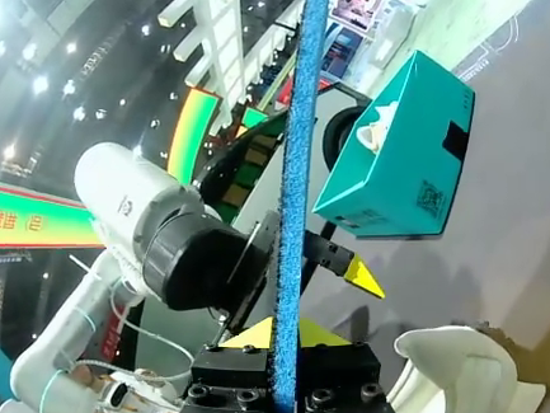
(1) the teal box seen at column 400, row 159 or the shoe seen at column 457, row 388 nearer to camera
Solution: The shoe
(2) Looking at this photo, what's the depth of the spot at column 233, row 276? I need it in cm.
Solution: 21.0 centimeters
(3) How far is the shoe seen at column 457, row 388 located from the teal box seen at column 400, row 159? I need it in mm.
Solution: 300 millimeters
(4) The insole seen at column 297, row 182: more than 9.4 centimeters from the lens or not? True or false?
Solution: False
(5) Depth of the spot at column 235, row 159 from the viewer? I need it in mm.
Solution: 2822 millimeters
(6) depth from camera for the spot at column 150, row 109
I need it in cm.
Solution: 639.1 centimeters
